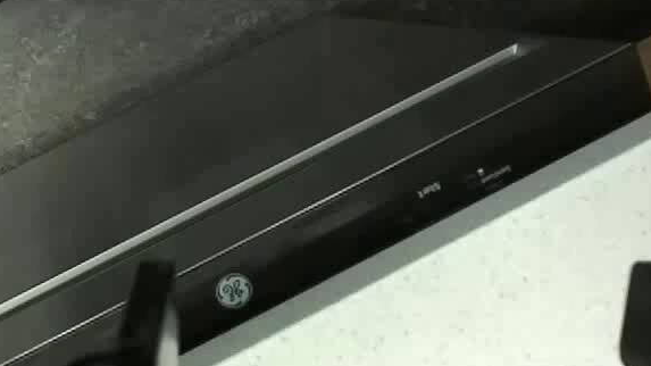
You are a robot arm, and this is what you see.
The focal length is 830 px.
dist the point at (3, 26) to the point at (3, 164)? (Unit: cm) roughly 20.5 centimetres
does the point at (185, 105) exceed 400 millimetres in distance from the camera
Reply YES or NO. YES
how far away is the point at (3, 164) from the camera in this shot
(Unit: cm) 121.7 centimetres.
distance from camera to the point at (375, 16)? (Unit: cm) It's roughly 132.7 centimetres from the lens.
